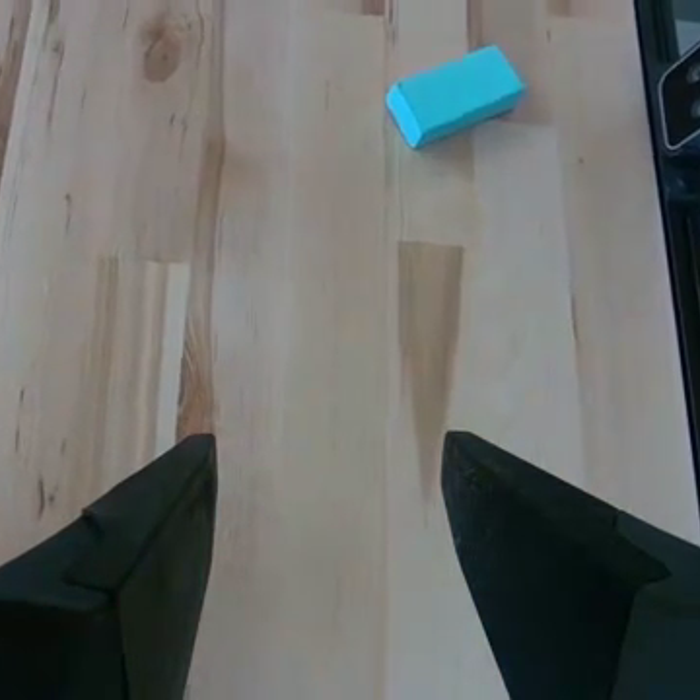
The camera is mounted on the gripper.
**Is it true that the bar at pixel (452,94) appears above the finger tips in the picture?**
yes

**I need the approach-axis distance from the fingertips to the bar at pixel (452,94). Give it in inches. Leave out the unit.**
9.0

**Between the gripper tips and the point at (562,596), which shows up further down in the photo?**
the point at (562,596)

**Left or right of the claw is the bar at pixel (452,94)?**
right

